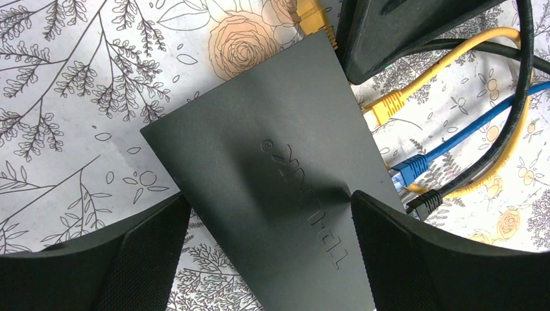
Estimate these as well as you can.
camera depth of point x=30, y=57 = 0.12 metres
the blue plug at x=408, y=170 distance from lens = 0.17 metres
far object the switch at x=272, y=168 vs the yellow plug at x=388, y=107 = The yellow plug
